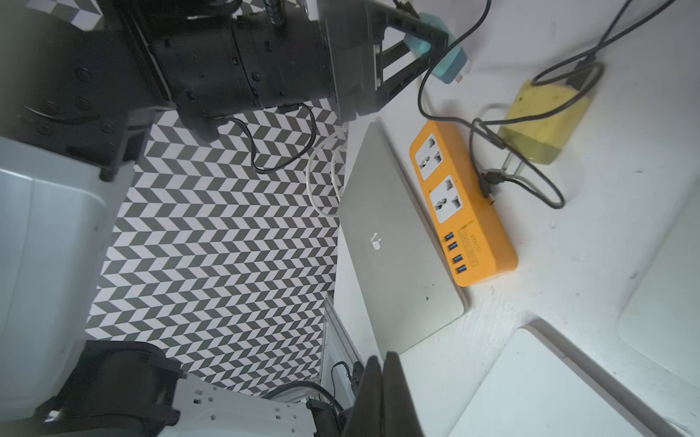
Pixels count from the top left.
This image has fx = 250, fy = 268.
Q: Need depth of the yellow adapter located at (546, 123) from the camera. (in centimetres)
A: Approximately 17.0 cm.
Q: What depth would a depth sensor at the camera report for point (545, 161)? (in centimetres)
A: About 17.8 cm.
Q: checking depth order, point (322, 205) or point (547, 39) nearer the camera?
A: Point (547, 39) is closest.
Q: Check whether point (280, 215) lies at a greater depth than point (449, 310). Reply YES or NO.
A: YES
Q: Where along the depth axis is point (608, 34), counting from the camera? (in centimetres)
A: 15.1 cm or so.
